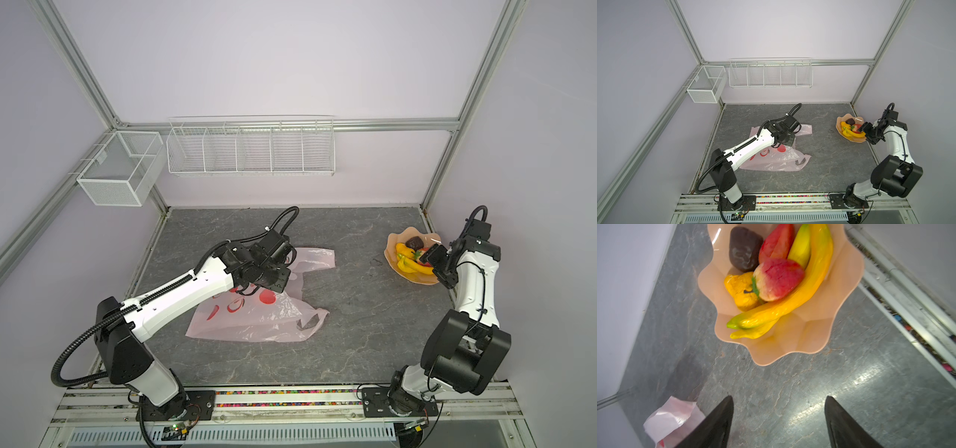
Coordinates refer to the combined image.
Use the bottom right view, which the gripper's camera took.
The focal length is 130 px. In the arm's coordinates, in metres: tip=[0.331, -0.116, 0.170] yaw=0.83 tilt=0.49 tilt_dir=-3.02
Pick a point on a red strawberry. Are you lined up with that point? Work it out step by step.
Red strawberry: pixel (777, 280)
Spot straight below the gripper: (809, 347)
Error right in the image ≈ -0.029 m
Error up in the image ≈ 0.100 m
Image right, in the arm's axes = (cos(yaw), sin(yaw)) = (cos(0.83), sin(0.83)) = (0.675, 0.738)
Image up, in the arm's axes = (-sin(yaw), cos(yaw)) = (-0.738, 0.675)
Move = error right × image right + error up × image up = -0.029 × (0.675, 0.738) + 0.100 × (-0.738, 0.675) = (-0.093, 0.046) m
New position = tip + move = (0.331, -0.116) + (-0.093, 0.046) = (0.238, -0.070) m
Distance to move = √((-0.093)² + 0.046²) = 0.104 m
Lined up (within 0.02 m)? 0.104 ≥ 0.02, so no
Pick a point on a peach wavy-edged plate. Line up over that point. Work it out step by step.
Peach wavy-edged plate: pixel (801, 340)
Spot straight below the gripper: (809, 347)
Error right in the image ≈ -0.007 m
Error up in the image ≈ 0.022 m
Image right, in the arm's axes = (cos(yaw), sin(yaw)) = (cos(0.83), sin(0.83)) = (0.675, 0.738)
Image up, in the arm's axes = (-sin(yaw), cos(yaw)) = (-0.738, 0.675)
Move = error right × image right + error up × image up = -0.007 × (0.675, 0.738) + 0.022 × (-0.738, 0.675) = (-0.021, 0.010) m
New position = tip + move = (0.331, -0.116) + (-0.021, 0.010) = (0.310, -0.106) m
Distance to move = √((-0.021)² + 0.010²) = 0.023 m
Already lined up (within 0.02 m)? 0.023 ≥ 0.02, so no
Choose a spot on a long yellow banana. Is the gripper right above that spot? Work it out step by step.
Long yellow banana: pixel (793, 301)
Spot straight below the gripper: (809, 347)
Error right in the image ≈ -0.019 m
Error up in the image ≈ 0.077 m
Image right, in the arm's axes = (cos(yaw), sin(yaw)) = (cos(0.83), sin(0.83)) = (0.675, 0.738)
Image up, in the arm's axes = (-sin(yaw), cos(yaw)) = (-0.738, 0.675)
Move = error right × image right + error up × image up = -0.019 × (0.675, 0.738) + 0.077 × (-0.738, 0.675) = (-0.070, 0.038) m
New position = tip + move = (0.331, -0.116) + (-0.070, 0.038) = (0.261, -0.078) m
Distance to move = √((-0.070)² + 0.038²) = 0.080 m
Lined up (within 0.02 m)? 0.080 ≥ 0.02, so no
